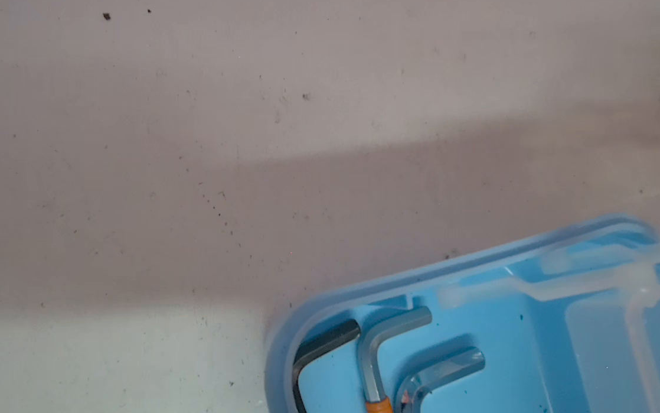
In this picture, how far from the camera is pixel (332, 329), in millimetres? 187
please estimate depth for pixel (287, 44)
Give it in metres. 0.213
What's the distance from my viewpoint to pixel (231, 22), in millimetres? 206
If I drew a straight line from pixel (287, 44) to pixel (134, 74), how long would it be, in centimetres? 7.9
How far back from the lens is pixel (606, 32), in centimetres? 27.8
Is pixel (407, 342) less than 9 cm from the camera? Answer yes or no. no
